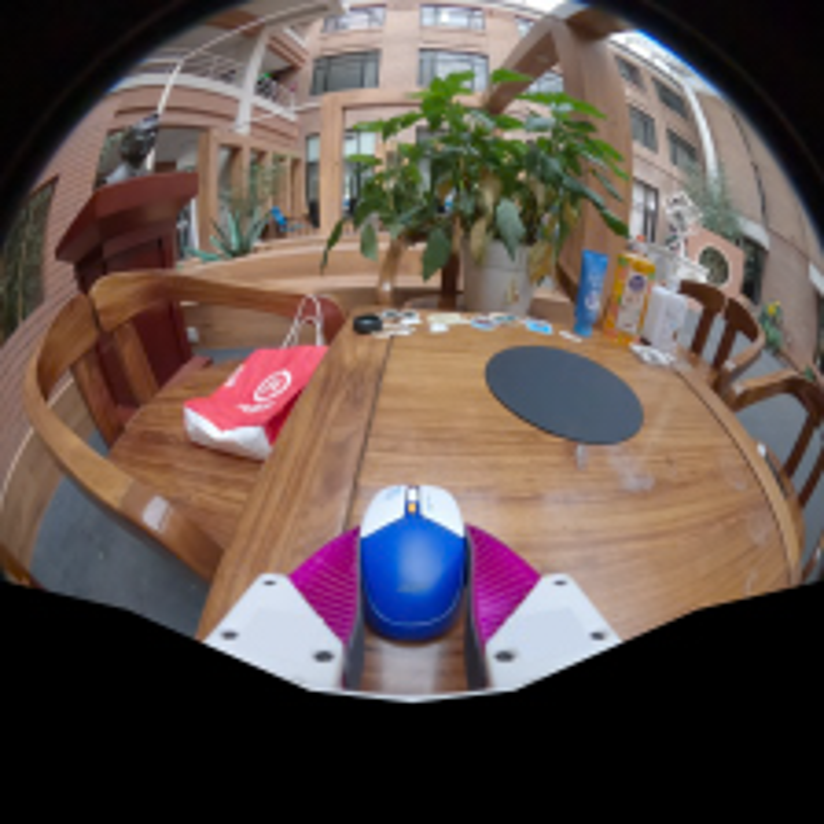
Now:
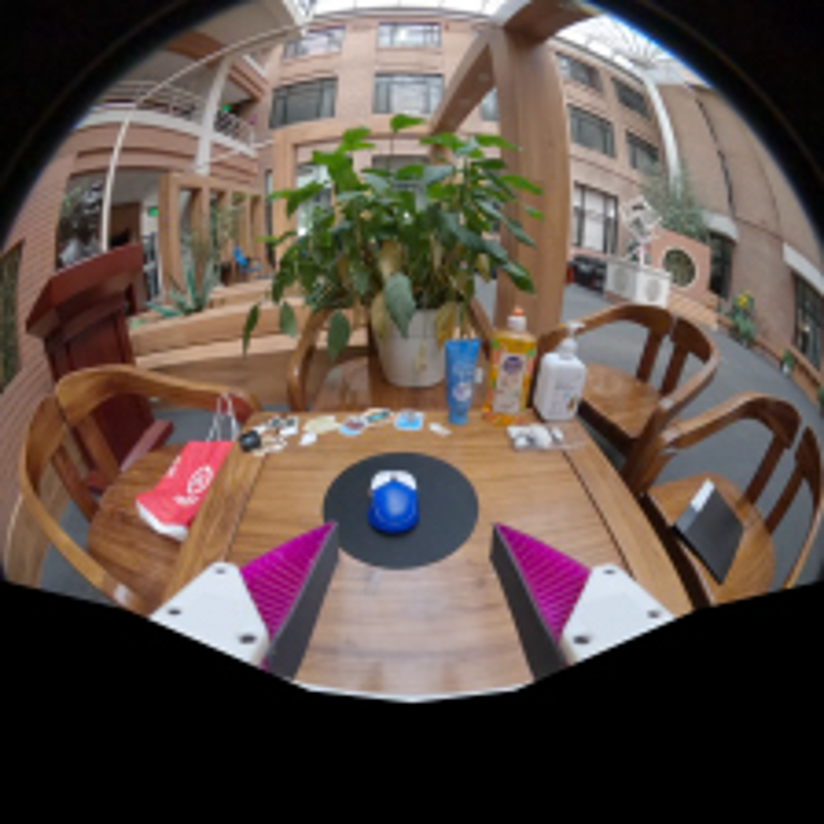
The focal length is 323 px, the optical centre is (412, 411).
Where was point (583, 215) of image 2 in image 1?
hidden
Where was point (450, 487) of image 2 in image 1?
[607, 379]
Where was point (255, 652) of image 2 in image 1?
on the gripper
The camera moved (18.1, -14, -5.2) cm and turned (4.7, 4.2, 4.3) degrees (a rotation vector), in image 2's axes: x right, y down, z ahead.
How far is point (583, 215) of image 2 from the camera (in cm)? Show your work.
Same point in image 1: hidden, so can't triangulate
Depth ≈ 567.0 cm
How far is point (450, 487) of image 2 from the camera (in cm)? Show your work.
Same point in image 1: (607, 379)
Lens distortion: too large to triangulate
Depth ≈ 45.5 cm
